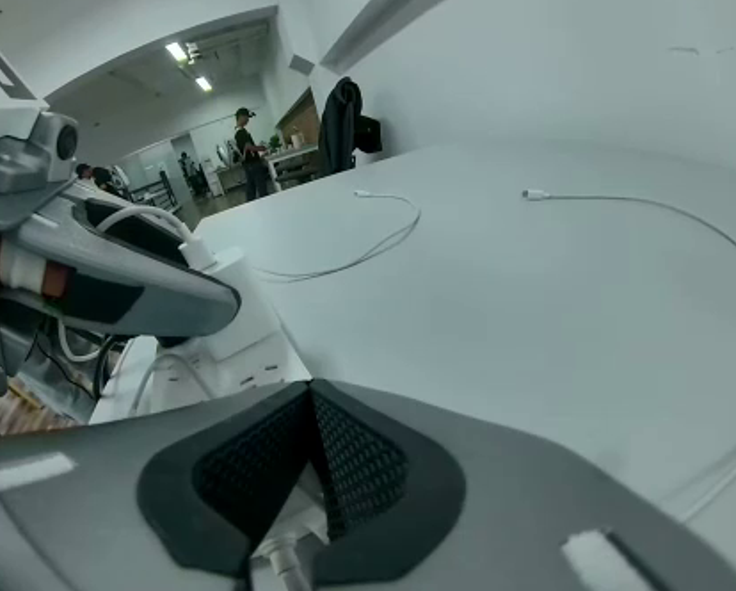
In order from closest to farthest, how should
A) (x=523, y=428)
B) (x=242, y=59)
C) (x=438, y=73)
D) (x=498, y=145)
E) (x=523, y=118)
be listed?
(x=523, y=428) → (x=498, y=145) → (x=523, y=118) → (x=438, y=73) → (x=242, y=59)

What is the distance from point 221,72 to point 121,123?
7.046ft

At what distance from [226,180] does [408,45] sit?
4.26 m

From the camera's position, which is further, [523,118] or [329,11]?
[329,11]

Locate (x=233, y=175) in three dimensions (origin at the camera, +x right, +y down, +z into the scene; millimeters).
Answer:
(-2435, -2177, 4132)

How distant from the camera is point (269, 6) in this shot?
1419mm

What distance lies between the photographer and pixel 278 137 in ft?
13.17

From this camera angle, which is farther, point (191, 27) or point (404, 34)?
point (191, 27)

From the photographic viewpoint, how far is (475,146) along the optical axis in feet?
2.42

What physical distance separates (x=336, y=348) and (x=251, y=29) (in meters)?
5.32

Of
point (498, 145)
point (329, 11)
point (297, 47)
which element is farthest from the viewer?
point (297, 47)

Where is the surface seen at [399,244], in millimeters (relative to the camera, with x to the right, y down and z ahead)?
(36, -56, 296)

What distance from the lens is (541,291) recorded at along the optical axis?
18.9 centimetres

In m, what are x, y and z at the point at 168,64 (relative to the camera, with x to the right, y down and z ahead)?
(-3.389, -3.970, 2.736)

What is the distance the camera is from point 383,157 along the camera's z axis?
194.9cm

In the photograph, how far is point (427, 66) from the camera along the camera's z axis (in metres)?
1.06

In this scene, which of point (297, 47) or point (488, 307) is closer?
point (488, 307)

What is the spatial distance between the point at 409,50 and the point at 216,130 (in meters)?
4.33

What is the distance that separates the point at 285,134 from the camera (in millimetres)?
4160

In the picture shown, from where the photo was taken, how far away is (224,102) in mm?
3554

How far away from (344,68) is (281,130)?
9.641ft

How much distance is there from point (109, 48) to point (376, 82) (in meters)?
2.43

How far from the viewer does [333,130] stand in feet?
4.70
